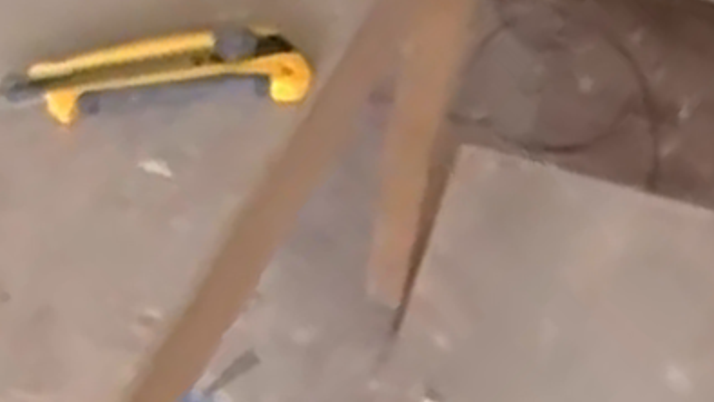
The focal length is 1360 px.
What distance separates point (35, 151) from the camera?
2.112 ft

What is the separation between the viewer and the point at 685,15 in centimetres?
165.8

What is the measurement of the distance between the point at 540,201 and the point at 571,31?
58.7 cm

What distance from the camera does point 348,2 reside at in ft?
2.329

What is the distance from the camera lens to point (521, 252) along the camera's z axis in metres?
1.096

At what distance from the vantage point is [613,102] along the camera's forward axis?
1.647m

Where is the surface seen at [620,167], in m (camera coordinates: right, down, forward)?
(0.311, -0.038, 1.647)

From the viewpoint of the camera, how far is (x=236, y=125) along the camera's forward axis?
2.157 feet

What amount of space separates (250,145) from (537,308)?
47.0 centimetres

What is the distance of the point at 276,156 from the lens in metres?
0.659

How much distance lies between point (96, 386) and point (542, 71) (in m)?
1.142

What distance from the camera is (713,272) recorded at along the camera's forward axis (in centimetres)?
108.6

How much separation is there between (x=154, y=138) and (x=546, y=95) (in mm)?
1050

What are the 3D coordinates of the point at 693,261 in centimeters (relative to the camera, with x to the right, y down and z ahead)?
(26.4, 4.9, 109.4)

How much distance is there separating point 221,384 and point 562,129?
51.6 centimetres

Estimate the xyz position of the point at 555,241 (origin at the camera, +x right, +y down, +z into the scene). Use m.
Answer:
(0.158, 0.033, 1.101)

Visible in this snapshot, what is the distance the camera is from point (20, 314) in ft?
1.974
